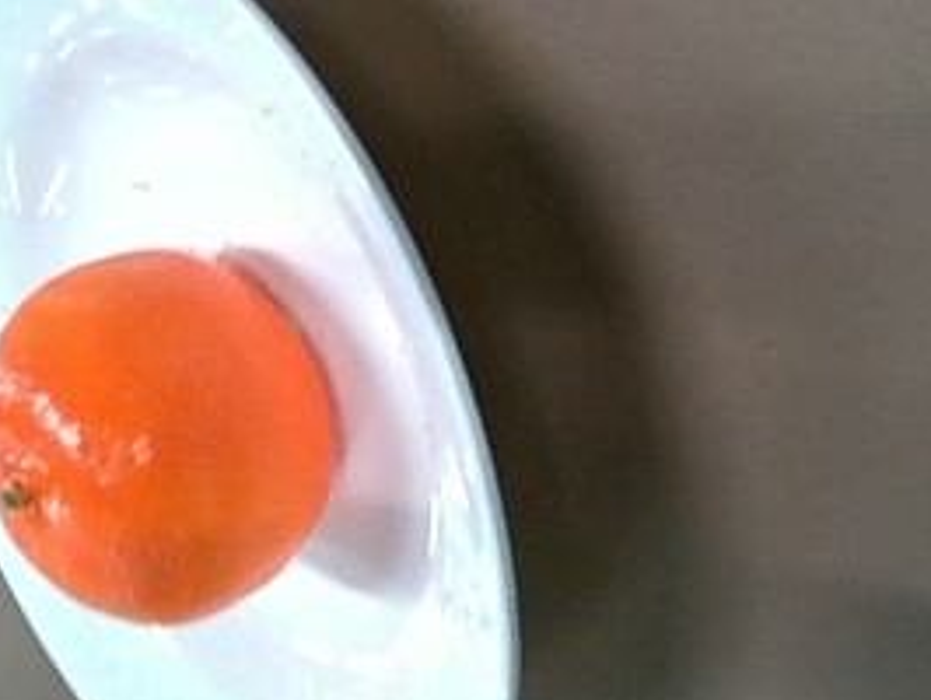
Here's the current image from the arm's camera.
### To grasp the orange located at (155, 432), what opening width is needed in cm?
6.7

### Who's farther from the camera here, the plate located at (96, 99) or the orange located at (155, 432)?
plate

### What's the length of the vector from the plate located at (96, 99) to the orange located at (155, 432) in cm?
8.4

